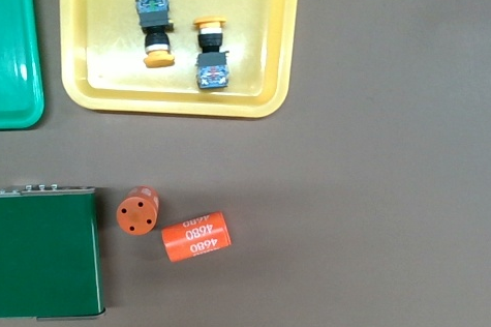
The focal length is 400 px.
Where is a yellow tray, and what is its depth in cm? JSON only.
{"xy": [106, 76], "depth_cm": 48.9}
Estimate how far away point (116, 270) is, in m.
0.551
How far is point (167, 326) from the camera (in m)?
0.574
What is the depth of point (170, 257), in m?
0.505
